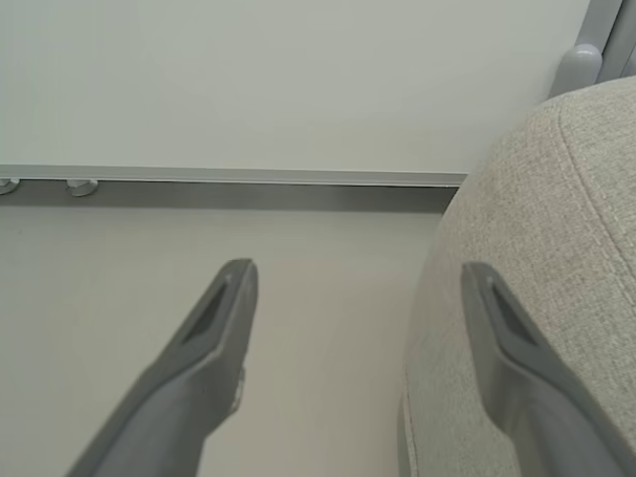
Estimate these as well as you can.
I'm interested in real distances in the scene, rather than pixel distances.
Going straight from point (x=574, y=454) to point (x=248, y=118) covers 20.0 in.
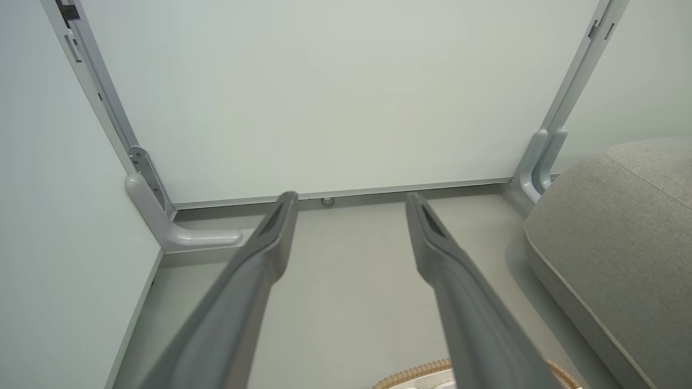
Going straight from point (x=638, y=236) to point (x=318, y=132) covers 22.0 in.
